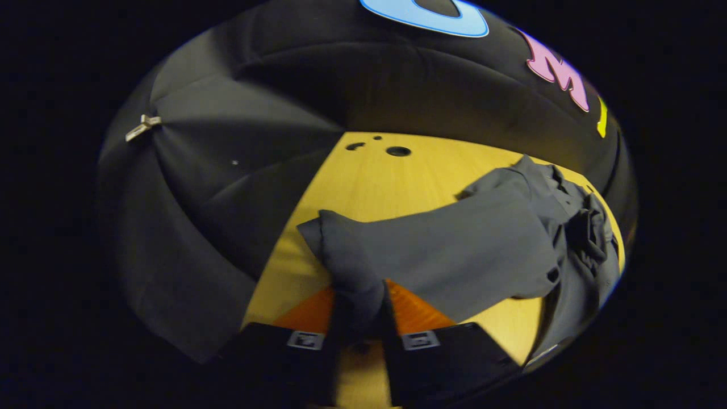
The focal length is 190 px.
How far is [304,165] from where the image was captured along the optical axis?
1.483 ft

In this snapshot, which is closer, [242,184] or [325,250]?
[325,250]

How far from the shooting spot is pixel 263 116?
1.091 ft

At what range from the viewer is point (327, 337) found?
65mm

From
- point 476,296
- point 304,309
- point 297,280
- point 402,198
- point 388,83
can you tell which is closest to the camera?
point 304,309

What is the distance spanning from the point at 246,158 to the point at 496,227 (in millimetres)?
508

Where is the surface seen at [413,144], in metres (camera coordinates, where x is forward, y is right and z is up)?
(0.389, 0.118, 0.170)

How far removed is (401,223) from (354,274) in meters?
0.087

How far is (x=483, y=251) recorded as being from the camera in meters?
0.151

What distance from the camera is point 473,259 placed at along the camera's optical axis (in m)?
0.146

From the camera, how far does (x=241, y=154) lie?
35.0cm

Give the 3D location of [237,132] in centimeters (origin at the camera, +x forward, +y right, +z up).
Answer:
(31.4, -29.3, 20.2)

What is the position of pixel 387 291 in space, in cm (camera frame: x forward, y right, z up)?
(12.0, 1.8, -6.9)

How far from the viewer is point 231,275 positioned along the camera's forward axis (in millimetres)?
308

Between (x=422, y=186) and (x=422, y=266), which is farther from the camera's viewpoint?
(x=422, y=186)

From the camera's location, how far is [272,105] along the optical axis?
32.9cm

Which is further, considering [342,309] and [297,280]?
[297,280]

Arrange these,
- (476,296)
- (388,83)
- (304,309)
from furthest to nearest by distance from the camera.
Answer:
(388,83) > (476,296) > (304,309)

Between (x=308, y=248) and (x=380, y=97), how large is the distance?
39.3 centimetres

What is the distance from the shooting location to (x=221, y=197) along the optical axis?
13.82 inches

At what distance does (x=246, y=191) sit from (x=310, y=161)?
19.3 cm

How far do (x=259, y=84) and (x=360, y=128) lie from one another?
0.304m

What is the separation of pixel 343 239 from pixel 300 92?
0.402 metres
